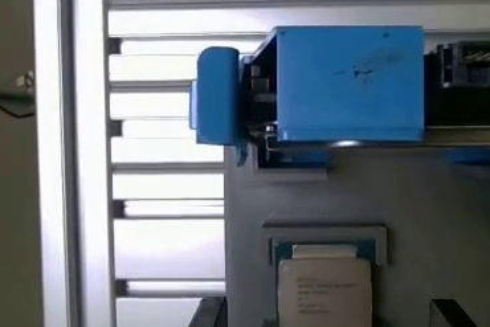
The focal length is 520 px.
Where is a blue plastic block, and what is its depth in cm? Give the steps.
Pixel: (347, 81)
Opposite edges: (277, 84), (423, 84)
Size in the image = 423 − 277 = 146 px
Real size ≈ 2.5 cm
Distance from the camera = focal length × real size ÷ size in the image = 520 × 2.5 ÷ 146 = 8.9 cm
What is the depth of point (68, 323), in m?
0.254
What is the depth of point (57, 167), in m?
0.251
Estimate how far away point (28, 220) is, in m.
1.085
